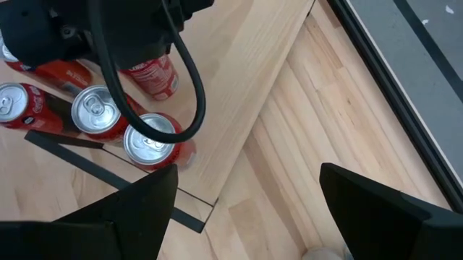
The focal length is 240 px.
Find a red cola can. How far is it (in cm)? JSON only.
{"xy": [100, 121], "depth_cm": 25.0}
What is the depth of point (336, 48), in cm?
44.7
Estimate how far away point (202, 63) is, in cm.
39.6
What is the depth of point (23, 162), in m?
0.408
